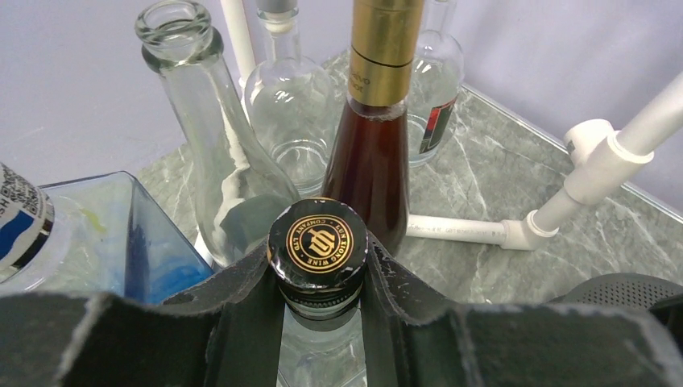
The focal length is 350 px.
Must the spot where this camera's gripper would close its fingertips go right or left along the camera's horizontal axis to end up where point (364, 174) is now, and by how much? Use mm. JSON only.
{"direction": "right", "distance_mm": 20}

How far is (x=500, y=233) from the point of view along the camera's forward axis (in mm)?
389

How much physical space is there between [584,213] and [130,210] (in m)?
0.49

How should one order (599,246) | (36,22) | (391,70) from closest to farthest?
(391,70), (36,22), (599,246)

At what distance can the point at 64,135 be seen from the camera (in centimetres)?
37.9

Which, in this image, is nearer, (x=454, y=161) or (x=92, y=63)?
(x=92, y=63)

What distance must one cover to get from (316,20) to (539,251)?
0.45m

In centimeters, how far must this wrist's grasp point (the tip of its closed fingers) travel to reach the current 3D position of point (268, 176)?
9.5

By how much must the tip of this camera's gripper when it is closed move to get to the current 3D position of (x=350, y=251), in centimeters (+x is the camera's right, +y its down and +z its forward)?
(0.9, -0.1, -4.5)

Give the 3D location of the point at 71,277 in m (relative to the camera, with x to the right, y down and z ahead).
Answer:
(-0.079, 0.024, 0.100)

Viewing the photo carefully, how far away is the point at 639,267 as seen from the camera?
39.7 centimetres

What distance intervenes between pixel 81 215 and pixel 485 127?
1.681ft

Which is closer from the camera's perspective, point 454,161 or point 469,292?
point 469,292

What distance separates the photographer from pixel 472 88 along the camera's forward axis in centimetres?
56.7

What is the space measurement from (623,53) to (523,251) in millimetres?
272

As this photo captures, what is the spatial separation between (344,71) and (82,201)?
1.707 ft

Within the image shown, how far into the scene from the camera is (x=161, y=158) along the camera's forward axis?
0.48 m

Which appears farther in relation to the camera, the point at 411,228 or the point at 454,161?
the point at 454,161

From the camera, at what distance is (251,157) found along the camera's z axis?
8.20 inches

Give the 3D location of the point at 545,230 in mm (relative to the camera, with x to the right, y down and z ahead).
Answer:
(216, 37, 364)

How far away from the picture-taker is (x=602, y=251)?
408 millimetres

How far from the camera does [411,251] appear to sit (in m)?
0.41

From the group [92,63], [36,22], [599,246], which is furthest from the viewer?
[599,246]

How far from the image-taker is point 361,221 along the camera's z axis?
11.1cm

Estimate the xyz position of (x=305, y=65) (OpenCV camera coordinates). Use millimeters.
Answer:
(-34, -126, 337)

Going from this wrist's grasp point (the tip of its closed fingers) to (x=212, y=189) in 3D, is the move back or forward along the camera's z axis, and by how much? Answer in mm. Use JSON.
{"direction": "forward", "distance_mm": 64}

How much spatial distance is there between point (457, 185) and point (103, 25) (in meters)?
0.43
